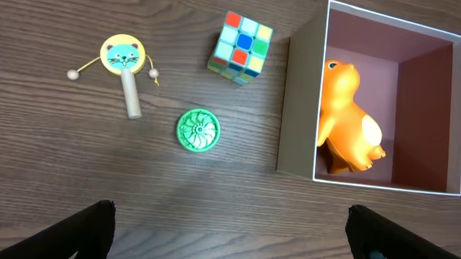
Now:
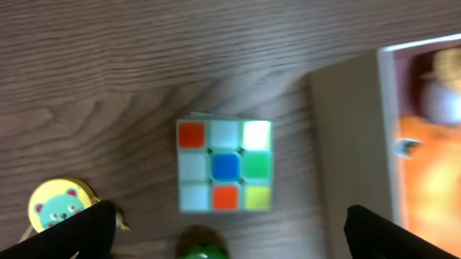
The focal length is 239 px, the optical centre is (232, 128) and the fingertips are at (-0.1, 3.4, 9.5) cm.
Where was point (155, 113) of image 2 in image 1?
[201, 24]
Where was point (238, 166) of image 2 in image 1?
[250, 44]
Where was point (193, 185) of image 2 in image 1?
[226, 44]
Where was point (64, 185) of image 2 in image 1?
[132, 39]
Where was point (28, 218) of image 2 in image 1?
[98, 51]
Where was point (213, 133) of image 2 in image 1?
[243, 23]
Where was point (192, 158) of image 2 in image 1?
[230, 31]
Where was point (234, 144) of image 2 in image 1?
[252, 33]
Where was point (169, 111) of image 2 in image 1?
[210, 26]
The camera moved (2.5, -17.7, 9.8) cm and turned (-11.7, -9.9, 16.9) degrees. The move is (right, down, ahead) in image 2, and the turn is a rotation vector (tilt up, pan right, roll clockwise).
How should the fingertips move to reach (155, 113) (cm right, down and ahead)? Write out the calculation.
Match in image 1: (201, 24)
Lens distortion: small
Corrected for the turn = (201, 24) rotated by (11.7, 9.9, -16.9) degrees = (202, -28)
Disparity in y = -28 - 113 = -141 px
Pixels from centre = -28 - 128 = -156 px
Depth = (focal length * move down - pixels from centre * move ahead) / disparity = (239 * (-17.7) - (-156) * 9.8) / (-141) = (-4230.3 - (-1528.8)) / (-141) = -2701.5 / (-141) = 19.2 cm
Right of the camera = (x - centre x) * depth / focal length = (155 - 232) * 19.2 / 239 = -6.2 cm
Down from the camera = (y - centre y) * depth / focal length = (113 - 128) * 19.2 / 239 = -1.2 cm
From the fingertips = (right, down, depth) - fingertips = (-6.2, -1.2, 19.2) - (-0.1, 3.4, 9.5) = (-6.1, -4.6, 9.7) cm
Between the fingers? no
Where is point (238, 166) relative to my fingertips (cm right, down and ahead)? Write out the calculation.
Match in image 1: (250, 44)
Lens distortion: small
Corrected for the turn = (250, 44) rotated by (11.7, 9.9, -16.9) degrees = (260, -26)
Disparity in y = -26 - 166 = -192 px
Pixels from centre = -26 - 128 = -154 px
Depth = (focal length * move down - pixels from centre * move ahead) / disparity = (239 * (-17.7) - (-154) * 9.8) / (-192) = (-4230.3 - (-1509.2)) / (-192) = -2721.1 / (-192) = 14.2 cm
Right of the camera = (x - centre x) * depth / focal length = (238 - 232) * 14.2 / 239 = 0.4 cm
Down from the camera = (y - centre y) * depth / focal length = (166 - 128) * 14.2 / 239 = 2.3 cm
From the fingertips = (right, down, depth) - fingertips = (0.4, 2.3, 14.2) - (-0.1, 3.4, 9.5) = (0.5, -1.1, 4.7) cm
Between the fingers? no
